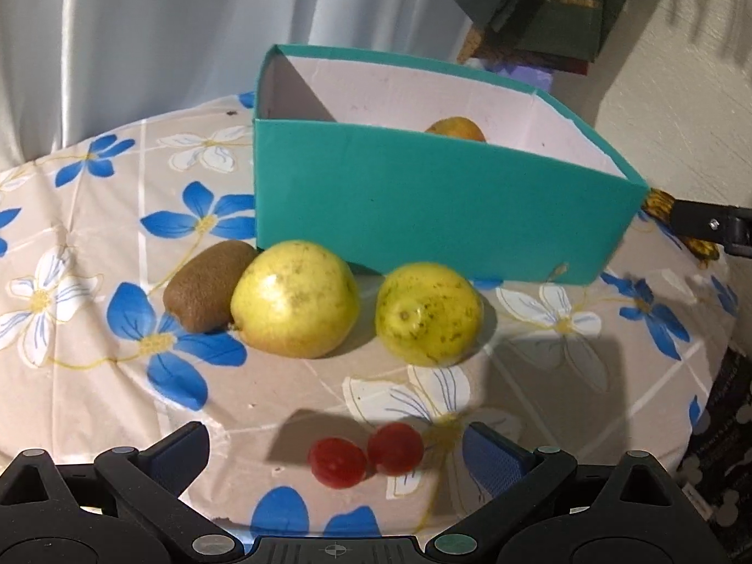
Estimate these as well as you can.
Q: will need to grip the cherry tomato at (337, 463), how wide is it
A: 0.026 m
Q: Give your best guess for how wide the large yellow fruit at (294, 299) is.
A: 0.064 m
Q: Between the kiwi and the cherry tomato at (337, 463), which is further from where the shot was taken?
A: The kiwi
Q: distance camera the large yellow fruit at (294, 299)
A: 0.198 m
